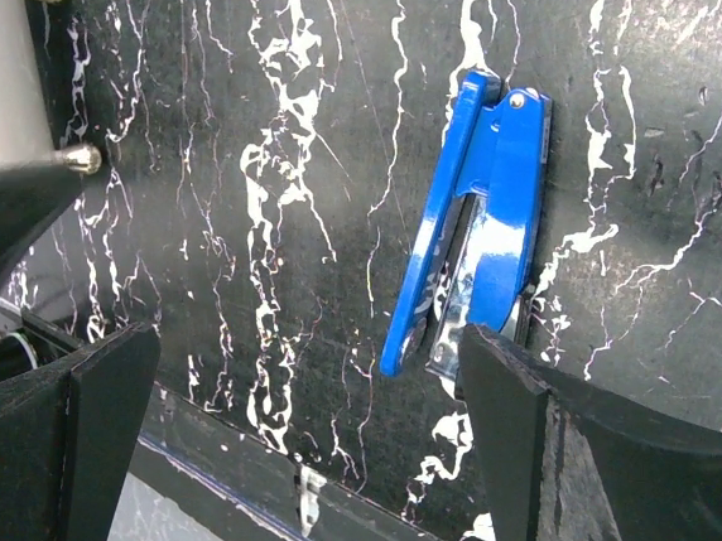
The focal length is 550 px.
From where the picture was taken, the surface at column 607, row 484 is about 2.9 in away.
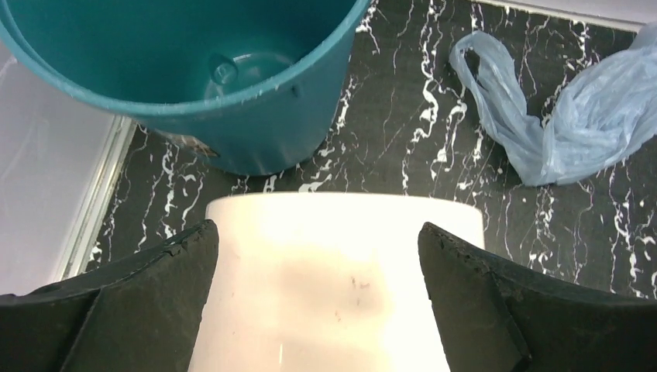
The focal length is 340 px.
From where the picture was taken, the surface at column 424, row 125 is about 18.2 in away.
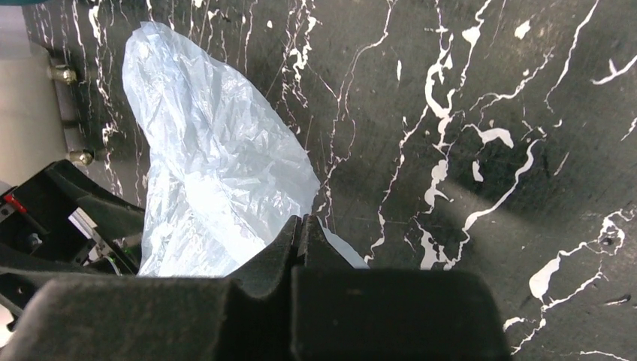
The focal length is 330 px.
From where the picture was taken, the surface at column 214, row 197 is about 7.3 in away.
